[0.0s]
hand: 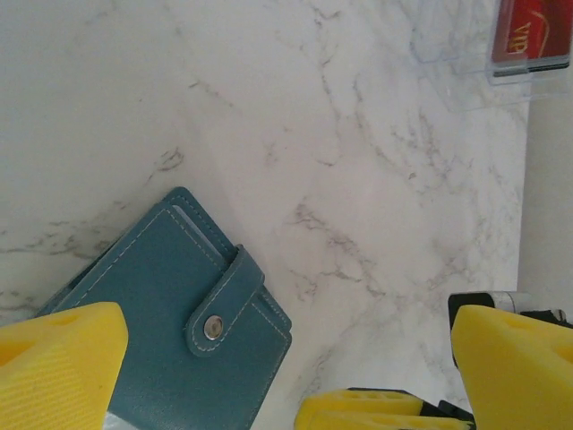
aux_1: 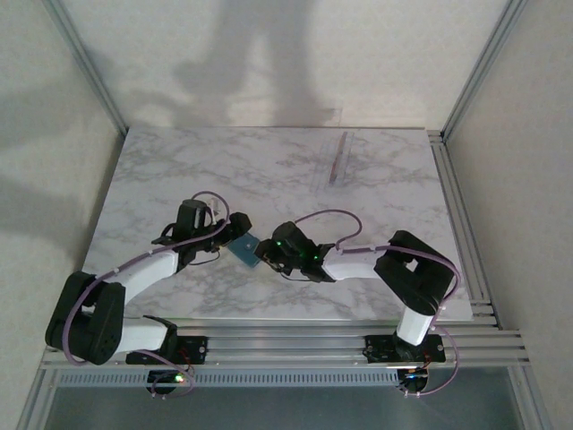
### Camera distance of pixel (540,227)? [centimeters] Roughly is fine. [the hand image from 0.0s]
~66 cm

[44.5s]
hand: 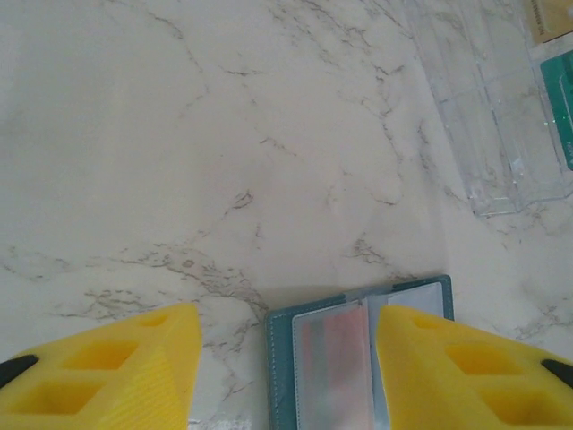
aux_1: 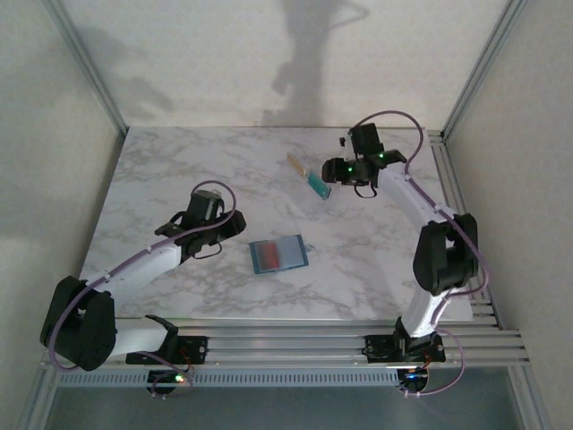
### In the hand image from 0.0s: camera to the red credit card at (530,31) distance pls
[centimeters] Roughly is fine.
~30 cm

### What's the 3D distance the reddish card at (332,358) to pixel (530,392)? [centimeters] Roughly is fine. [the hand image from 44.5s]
~16 cm

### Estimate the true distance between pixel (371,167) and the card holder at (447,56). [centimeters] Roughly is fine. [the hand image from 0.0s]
~19 cm

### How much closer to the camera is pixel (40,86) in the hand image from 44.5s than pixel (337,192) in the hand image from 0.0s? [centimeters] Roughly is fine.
8 cm

